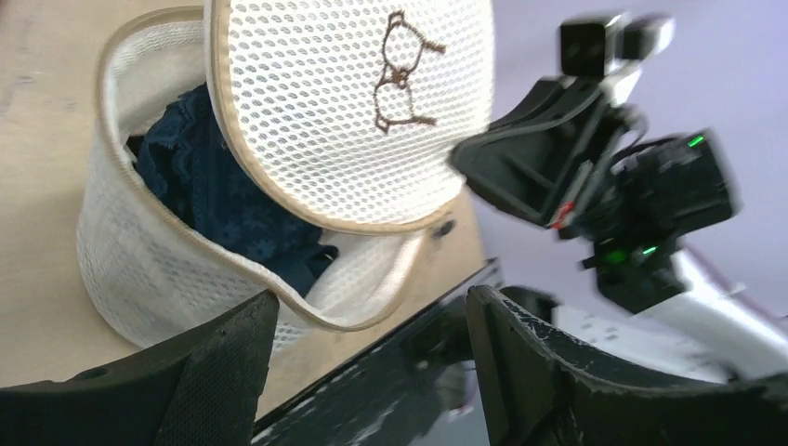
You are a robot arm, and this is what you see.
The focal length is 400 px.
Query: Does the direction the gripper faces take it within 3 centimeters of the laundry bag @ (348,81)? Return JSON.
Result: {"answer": false}
